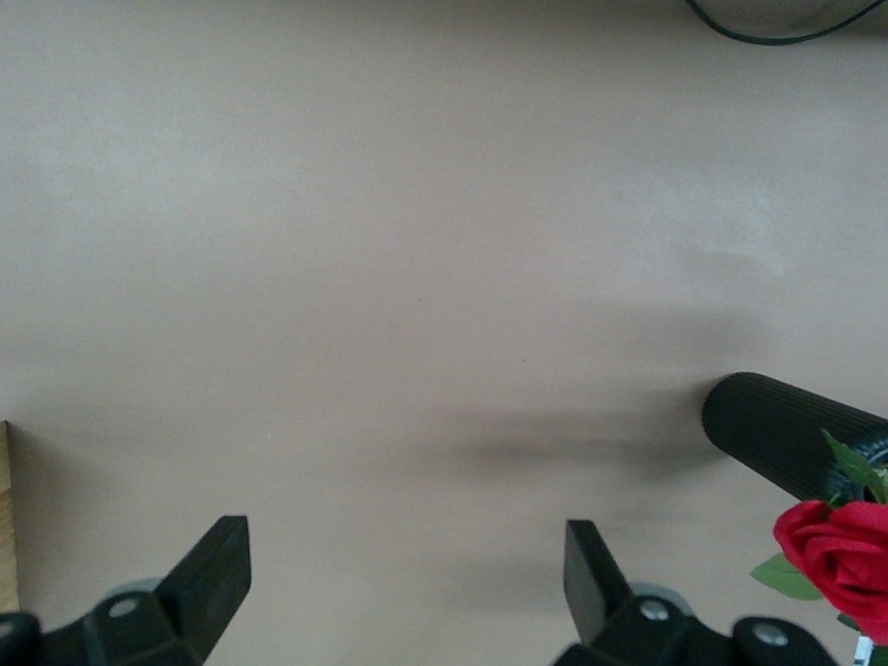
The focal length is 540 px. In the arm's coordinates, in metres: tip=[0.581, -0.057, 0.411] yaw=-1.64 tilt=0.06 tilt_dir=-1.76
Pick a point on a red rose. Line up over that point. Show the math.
Red rose: at (838, 548)
Where the gripper would land: (411, 343)
Offset right in the image: about 0.199 m
Offset up in the image: about -0.053 m
Image right, in the arm's axes = (cos(yaw), sin(yaw)) = (cos(-1.64), sin(-1.64)) = (-0.069, -0.998)
Image up, in the arm's axes = (-sin(yaw), cos(yaw)) = (0.998, -0.069)
Move = offset right * image right + offset up * image up = 0.199 * (-0.069, -0.998) + (-0.053) * (0.998, -0.069) = (-0.067, -0.195) m
Goal = tip + move = (0.581, -0.057) + (-0.067, -0.195) = (0.514, -0.252) m
Length of the move = sqrt((-0.067)^2 + (-0.195)^2) = 0.206 m
Lined up already (within 0.02 m)? 0.206 >= 0.02, so no
